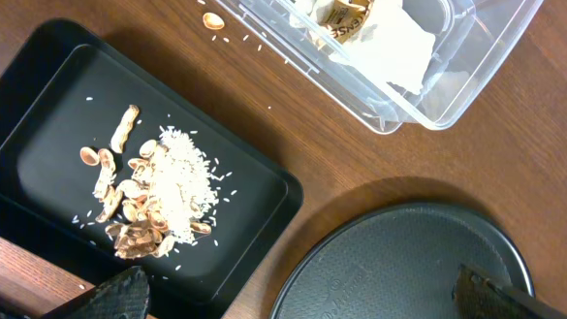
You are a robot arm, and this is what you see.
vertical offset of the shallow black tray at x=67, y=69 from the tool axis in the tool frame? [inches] up 1.2
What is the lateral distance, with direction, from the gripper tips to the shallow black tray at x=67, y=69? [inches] left 8.8
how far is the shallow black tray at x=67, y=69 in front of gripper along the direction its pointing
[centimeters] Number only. 23.6
